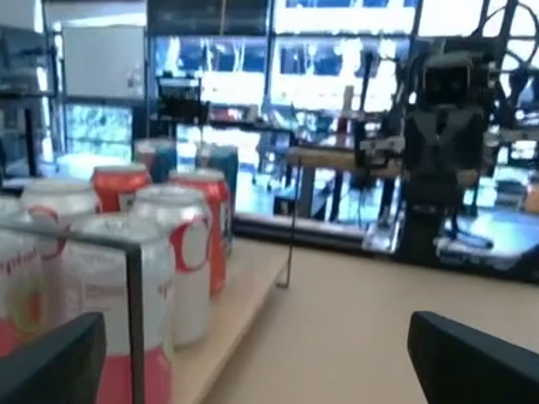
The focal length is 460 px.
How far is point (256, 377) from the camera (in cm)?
42.7
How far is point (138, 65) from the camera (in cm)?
332.9
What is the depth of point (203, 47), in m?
3.301
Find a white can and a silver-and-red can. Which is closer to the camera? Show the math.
White can: pixel (172, 205), depth ≈ 32.8 cm
Silver-and-red can: pixel (119, 180), depth ≈ 43.8 cm
Compare the depths: 32.8 < 43.8
Closer: white can
